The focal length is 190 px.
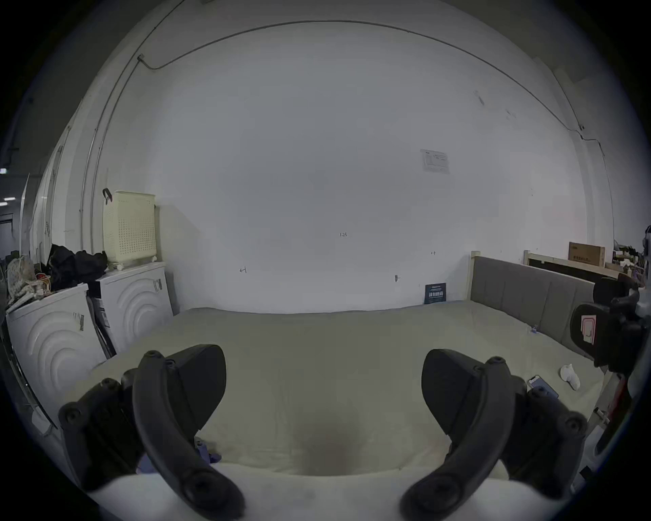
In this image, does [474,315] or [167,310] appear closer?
[474,315]

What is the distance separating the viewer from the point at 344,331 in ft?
2.922

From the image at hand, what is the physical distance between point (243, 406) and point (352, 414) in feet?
0.995

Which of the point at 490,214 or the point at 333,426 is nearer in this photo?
the point at 333,426

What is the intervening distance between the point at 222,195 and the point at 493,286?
1802mm

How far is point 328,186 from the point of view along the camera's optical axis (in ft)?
3.614

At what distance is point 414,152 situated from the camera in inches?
42.42

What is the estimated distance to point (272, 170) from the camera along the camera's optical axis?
1078mm

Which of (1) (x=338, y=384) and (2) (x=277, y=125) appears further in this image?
(2) (x=277, y=125)

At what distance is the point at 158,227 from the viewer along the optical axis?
3.628 feet

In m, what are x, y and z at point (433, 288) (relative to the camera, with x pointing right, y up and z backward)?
(0.750, -0.191, -1.198)

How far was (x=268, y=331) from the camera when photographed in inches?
34.95

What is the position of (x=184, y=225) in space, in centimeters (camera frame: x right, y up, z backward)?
(-100.6, 25.8, -111.4)

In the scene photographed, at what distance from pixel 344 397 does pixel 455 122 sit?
6.171 ft

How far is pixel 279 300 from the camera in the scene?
1184mm

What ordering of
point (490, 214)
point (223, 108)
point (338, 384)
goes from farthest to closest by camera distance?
point (490, 214), point (223, 108), point (338, 384)

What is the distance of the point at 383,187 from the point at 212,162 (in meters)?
1.151

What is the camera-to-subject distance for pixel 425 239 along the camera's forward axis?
3.794 feet

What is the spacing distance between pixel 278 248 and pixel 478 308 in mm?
1296

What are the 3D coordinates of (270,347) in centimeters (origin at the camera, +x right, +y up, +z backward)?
(-23.4, -36.6, -74.5)

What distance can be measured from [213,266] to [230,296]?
235 millimetres

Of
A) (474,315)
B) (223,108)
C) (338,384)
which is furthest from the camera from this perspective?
(223,108)

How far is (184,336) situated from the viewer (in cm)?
74.8
